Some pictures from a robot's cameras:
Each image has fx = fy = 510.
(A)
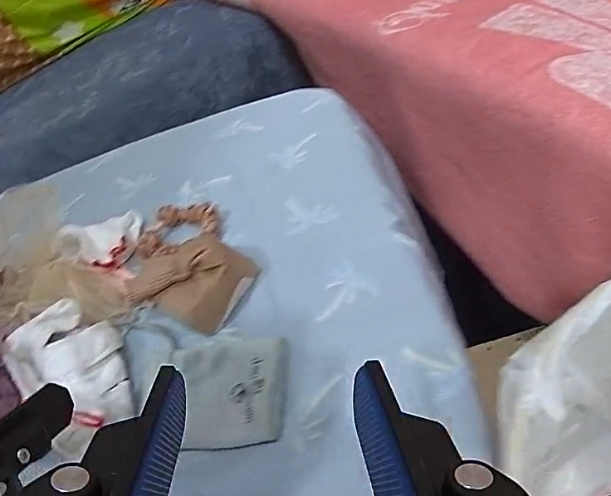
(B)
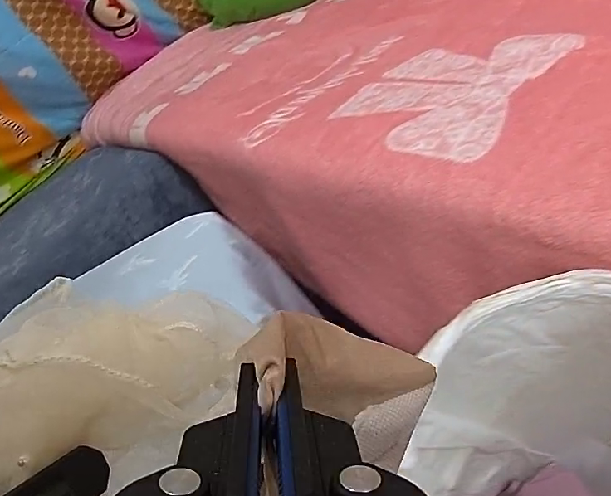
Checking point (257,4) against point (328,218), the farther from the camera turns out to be point (257,4).
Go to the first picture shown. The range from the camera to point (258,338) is 33.4cm.
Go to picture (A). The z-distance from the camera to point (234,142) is 51.0cm.
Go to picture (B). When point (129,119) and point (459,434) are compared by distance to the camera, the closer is point (459,434).
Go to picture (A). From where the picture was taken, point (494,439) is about 25.4cm away.
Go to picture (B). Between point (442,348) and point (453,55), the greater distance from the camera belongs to point (453,55).
